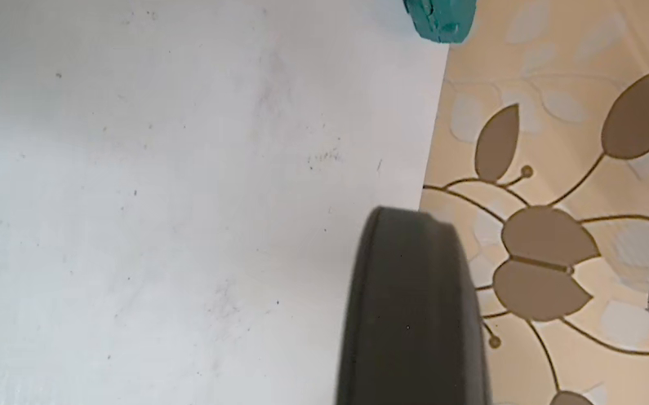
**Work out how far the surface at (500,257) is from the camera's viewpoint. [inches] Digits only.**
29.2

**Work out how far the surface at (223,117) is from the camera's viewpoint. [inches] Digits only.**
12.8

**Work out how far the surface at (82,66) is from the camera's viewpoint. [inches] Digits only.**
9.6

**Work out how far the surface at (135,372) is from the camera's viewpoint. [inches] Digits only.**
11.6

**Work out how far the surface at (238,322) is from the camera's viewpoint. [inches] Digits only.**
14.6

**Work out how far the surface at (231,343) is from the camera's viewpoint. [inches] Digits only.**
14.5

